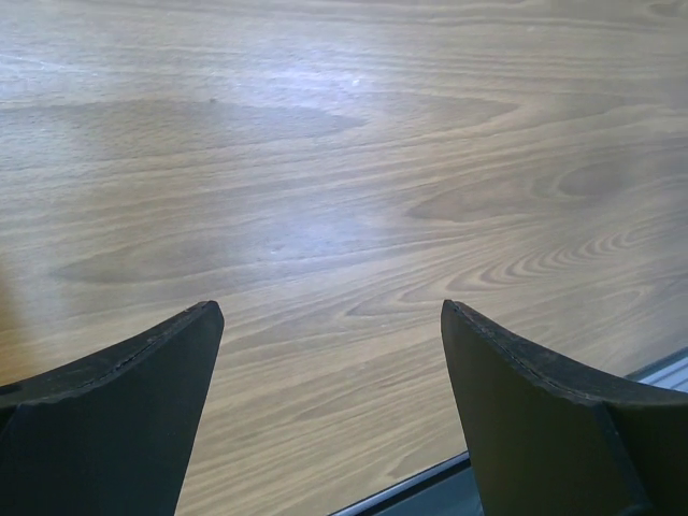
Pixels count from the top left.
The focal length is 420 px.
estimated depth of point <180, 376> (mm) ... 114
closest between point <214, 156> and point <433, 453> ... point <214, 156>
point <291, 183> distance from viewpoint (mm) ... 254
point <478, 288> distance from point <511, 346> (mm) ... 268
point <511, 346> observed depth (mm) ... 98
